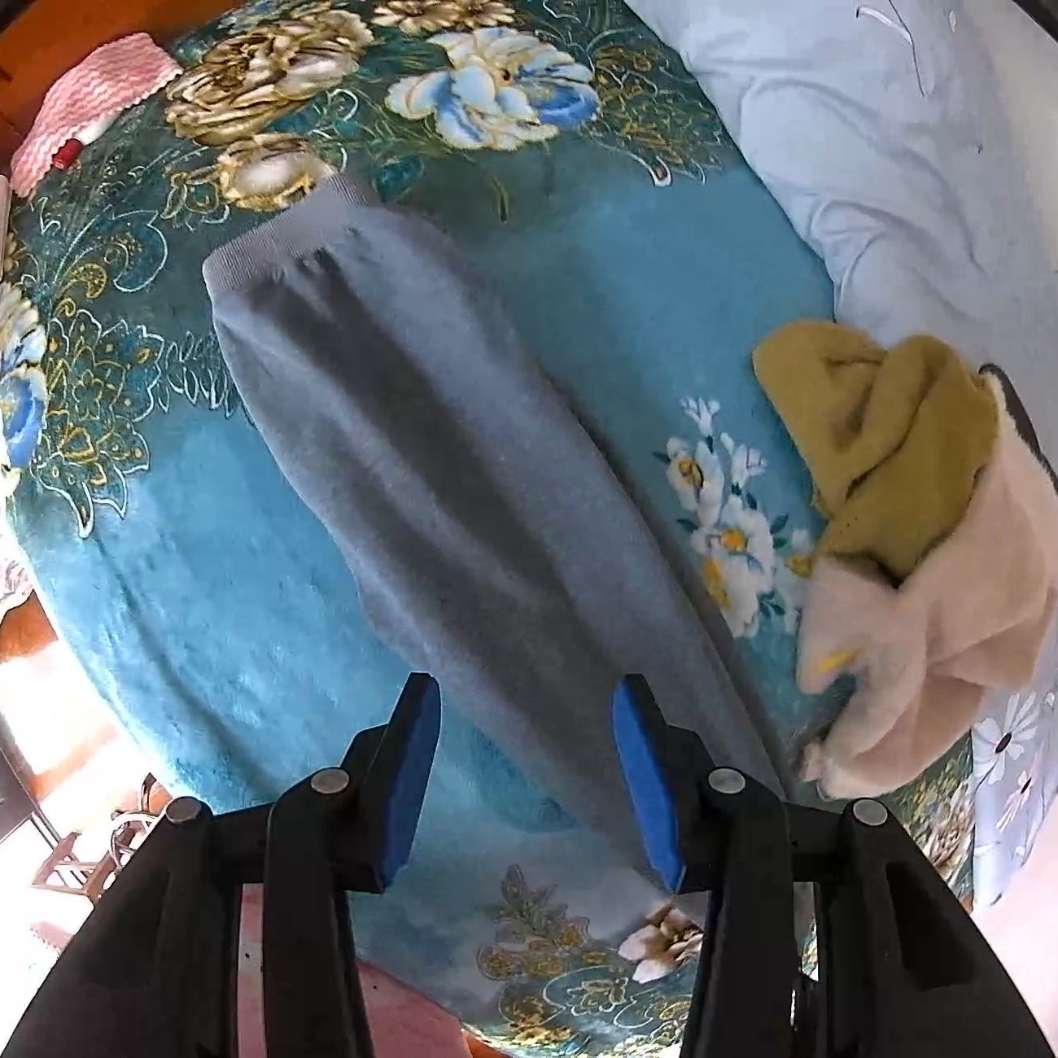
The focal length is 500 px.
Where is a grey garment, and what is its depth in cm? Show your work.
Location: (504, 563)
Edge pixels: (362, 604), (600, 455)
Apparent span = sqrt((600 - 362)^2 + (604 - 455)^2) = 281 px
Real span: about 17.5 cm
Distance from the camera = focal length * real span / apparent span = 500 * 17.5 / 281 = 31.1 cm
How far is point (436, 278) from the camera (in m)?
0.269
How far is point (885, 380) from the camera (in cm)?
30.1
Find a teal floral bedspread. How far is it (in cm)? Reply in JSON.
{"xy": [545, 130], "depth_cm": 30.9}
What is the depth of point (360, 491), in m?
0.281
